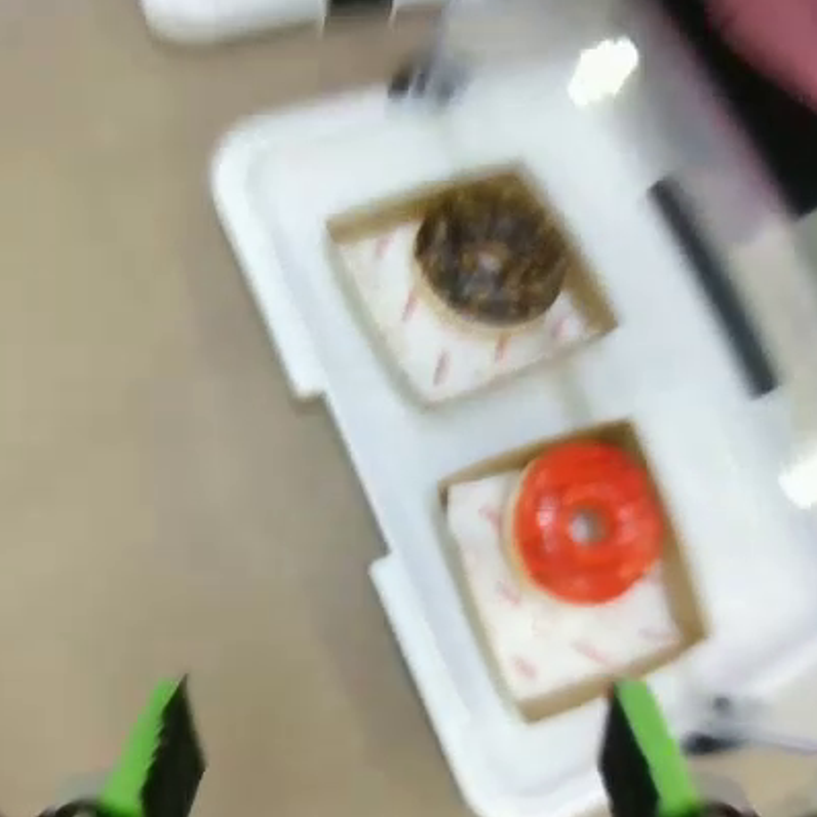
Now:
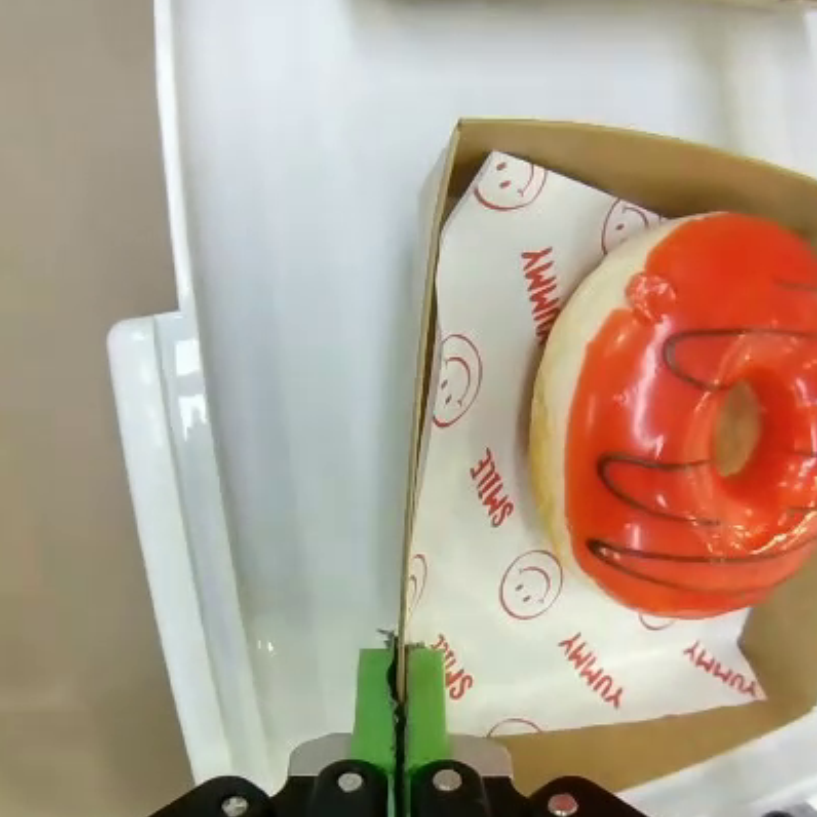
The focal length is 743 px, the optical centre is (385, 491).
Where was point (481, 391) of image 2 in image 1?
[511, 552]
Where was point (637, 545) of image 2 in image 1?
[587, 586]
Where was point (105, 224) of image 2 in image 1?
[340, 528]
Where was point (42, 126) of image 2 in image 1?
[298, 491]
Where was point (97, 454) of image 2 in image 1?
[361, 625]
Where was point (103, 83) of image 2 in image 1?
[319, 468]
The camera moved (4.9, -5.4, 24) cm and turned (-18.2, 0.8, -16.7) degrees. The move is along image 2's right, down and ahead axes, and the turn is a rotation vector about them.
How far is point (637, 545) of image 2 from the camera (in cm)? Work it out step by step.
Match in image 1: (587, 586)
Lens distortion: too large to triangulate
Depth by eye ~ 14.6 cm
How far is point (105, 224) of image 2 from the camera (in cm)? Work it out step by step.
Match in image 1: (340, 528)
Lens distortion: too large to triangulate
Depth by eye ~ 16.0 cm
